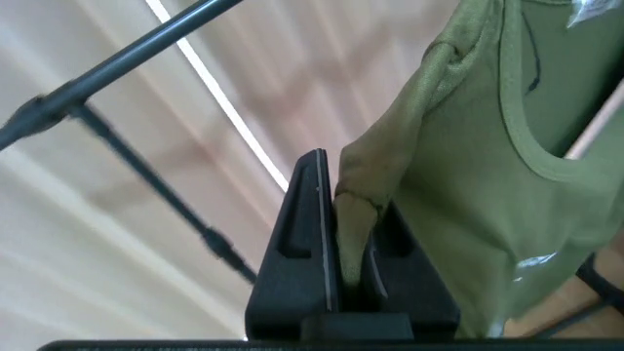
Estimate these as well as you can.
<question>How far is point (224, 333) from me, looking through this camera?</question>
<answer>That's 1039 mm.</answer>
